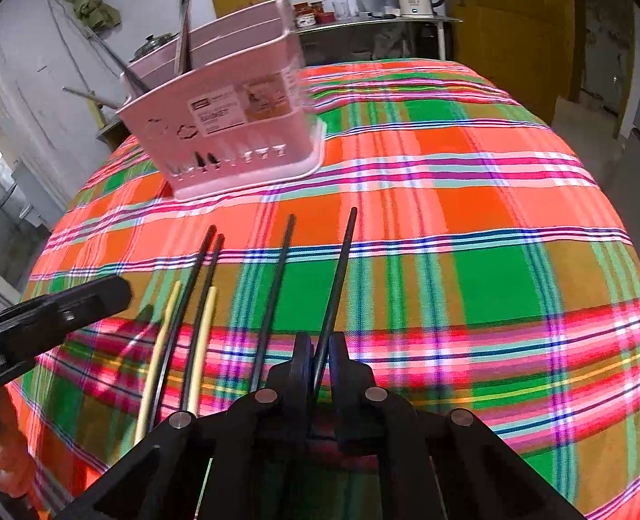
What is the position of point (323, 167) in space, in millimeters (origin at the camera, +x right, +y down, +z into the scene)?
(3, -72, 210)

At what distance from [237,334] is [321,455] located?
0.077 m

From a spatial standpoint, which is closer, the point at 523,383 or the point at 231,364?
the point at 523,383

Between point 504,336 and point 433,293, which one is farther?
point 433,293

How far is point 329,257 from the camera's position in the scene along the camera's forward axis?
0.513ft

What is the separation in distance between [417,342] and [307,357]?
0.172ft

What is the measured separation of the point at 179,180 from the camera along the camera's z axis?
0.722 ft

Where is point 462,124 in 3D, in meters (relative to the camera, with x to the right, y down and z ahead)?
(0.128, -0.124, 0.205)

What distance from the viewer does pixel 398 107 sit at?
0.780 feet

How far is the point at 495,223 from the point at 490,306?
0.182 feet

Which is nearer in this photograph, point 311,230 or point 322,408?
point 322,408

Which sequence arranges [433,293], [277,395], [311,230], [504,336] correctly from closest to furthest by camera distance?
[277,395]
[504,336]
[433,293]
[311,230]

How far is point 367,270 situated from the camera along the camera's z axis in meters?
0.146

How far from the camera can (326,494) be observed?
8.5 cm

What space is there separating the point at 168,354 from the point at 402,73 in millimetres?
405

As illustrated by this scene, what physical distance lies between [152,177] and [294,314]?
26.2 centimetres

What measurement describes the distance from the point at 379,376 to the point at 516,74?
70.48 inches

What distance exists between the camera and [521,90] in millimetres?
1077

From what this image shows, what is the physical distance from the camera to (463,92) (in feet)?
0.776

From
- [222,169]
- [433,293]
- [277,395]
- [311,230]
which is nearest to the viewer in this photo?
[277,395]

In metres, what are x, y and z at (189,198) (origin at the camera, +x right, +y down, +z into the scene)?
(-0.120, -0.057, 0.231)

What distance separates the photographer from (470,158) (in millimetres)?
177

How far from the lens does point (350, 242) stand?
0.521ft
